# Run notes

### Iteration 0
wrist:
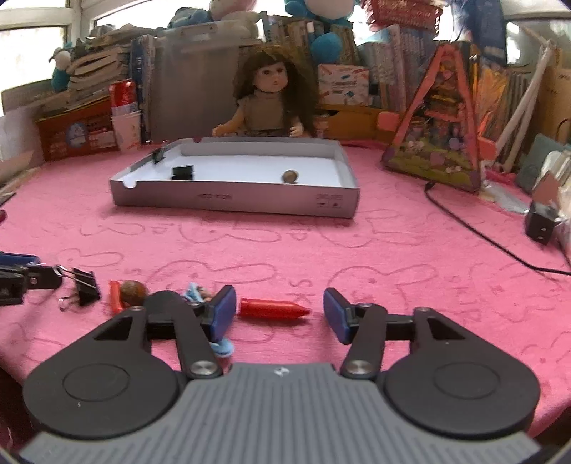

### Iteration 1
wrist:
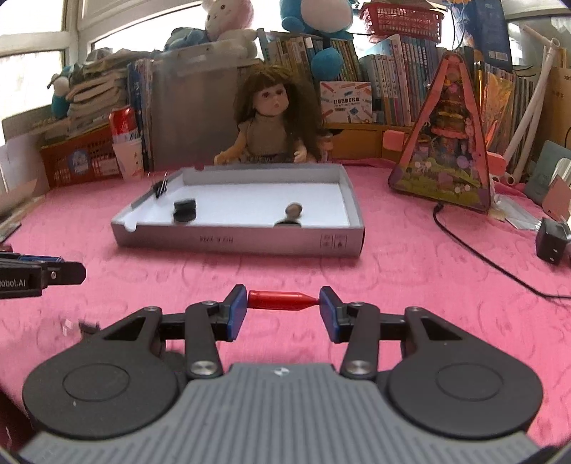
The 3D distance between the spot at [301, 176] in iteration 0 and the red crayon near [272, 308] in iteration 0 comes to 256 mm.

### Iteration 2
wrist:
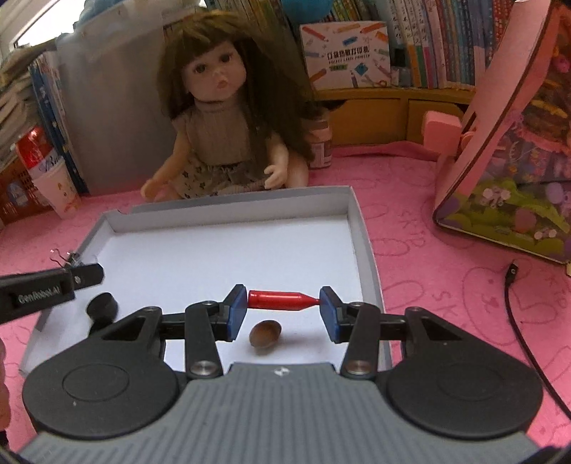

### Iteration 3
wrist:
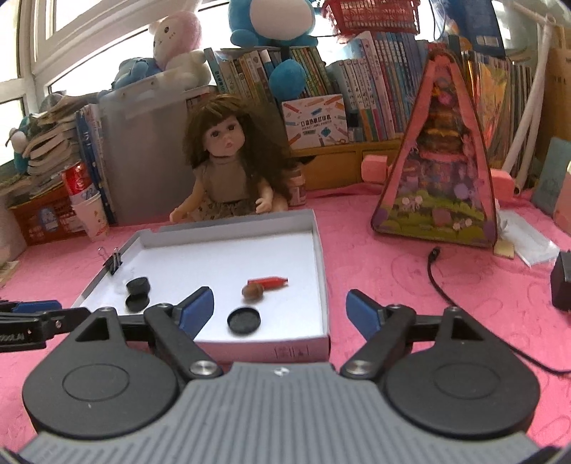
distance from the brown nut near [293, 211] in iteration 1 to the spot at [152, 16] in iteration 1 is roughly 866 mm

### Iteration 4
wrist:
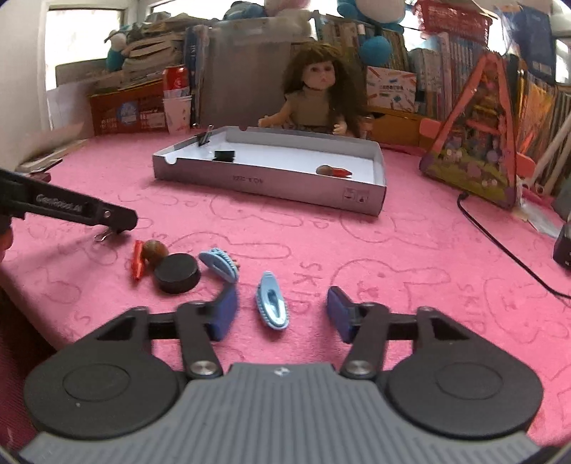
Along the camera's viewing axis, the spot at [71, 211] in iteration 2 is 374 mm out.
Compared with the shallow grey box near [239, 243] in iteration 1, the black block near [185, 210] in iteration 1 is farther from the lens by 91 mm.
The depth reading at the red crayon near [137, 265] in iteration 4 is 178 mm.
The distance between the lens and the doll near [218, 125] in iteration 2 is 281 mm.
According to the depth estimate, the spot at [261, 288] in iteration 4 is 157 mm from the camera.
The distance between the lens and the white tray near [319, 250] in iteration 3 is 300 mm.
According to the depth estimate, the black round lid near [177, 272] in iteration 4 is 177 mm from the camera.
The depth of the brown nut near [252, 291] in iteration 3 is 282 mm.
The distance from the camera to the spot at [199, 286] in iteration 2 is 227 mm.
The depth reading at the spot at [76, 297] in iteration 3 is 318 mm.
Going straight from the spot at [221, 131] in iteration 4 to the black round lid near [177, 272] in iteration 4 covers 394 mm.
